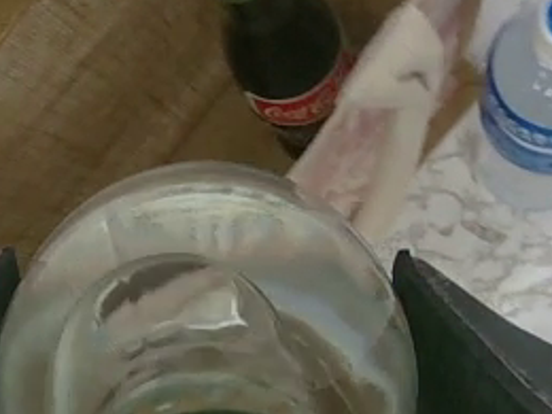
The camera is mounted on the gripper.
### Would you say the spot at (109, 234) lies more than 200 millimeters from where the camera is?
no

### Tell me the distance from the viewpoint to the spot at (357, 264). (in mm) Roughly is fine. Digits only.
121

### Is the separation between the spot at (308, 81) and the camera under 700 millimeters?
yes

### Estimate the camera's range to the spot at (336, 119). (in mm) Roughly is fine. Digits only.
265

### How far do you reckon the spot at (109, 234) is from the spot at (141, 317)? (in mm) Roughly is fine. Digits only.
15

### Compute the depth of the spot at (141, 317) in camera coordinates. (in mm) Roughly is fine. Digits only.
108

